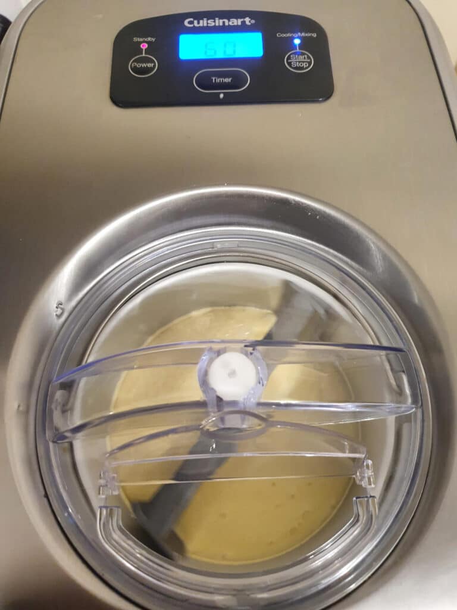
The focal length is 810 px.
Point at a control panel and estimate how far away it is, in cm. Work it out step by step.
Location: (221, 59)
Endpoints: (112, 64), (328, 56)
Apparent span = sqrt((328 - 112)^2 + (64 - 56)^2) = 216 px
True span ≈ 12.8 cm
Depth = focal length * true span / apparent span = 810 * 12.8 / 216 = 48.0 cm
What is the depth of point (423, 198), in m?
0.45
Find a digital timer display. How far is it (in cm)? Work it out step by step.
Location: (221, 46)
Endpoints: (179, 47), (262, 44)
Apparent span = sqrt((262 - 179)^2 + (47 - 44)^2) = 83 px
True span ≈ 5.0 cm
Depth = focal length * true span / apparent span = 810 * 5.0 / 83 = 48.8 cm
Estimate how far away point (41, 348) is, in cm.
42.9
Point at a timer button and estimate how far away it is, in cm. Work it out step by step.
Location: (221, 80)
Endpoints: (194, 81), (250, 78)
Apparent span = sqrt((250 - 194)^2 + (81 - 78)^2) = 56 px
True span ≈ 3.3 cm
Depth = focal length * true span / apparent span = 810 * 3.3 / 56 = 47.7 cm
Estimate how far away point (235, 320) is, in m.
0.49
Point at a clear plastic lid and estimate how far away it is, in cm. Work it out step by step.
Location: (236, 383)
Endpoints: (50, 396), (413, 374)
Apparent span = sqrt((413 - 50)^2 + (396 - 374)^2) = 364 px
True span ≈ 18.3 cm
Depth = focal length * true span / apparent span = 810 * 18.3 / 364 = 40.7 cm
